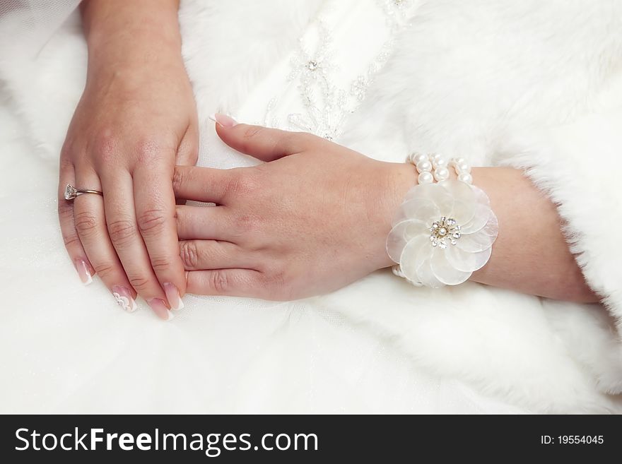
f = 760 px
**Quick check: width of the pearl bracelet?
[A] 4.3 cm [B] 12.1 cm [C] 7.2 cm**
C

